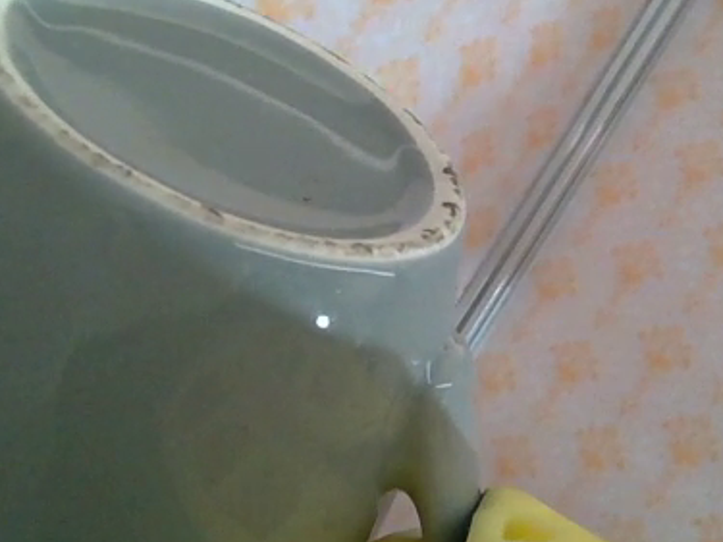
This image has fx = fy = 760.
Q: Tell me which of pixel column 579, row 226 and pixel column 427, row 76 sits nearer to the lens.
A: pixel column 427, row 76
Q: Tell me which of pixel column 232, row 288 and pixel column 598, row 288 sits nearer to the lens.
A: pixel column 232, row 288
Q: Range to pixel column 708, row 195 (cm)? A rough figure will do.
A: 74
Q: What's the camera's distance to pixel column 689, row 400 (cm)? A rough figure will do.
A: 71
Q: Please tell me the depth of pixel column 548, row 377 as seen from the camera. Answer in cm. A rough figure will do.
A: 80
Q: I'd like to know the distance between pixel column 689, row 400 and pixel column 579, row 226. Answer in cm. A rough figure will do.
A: 22
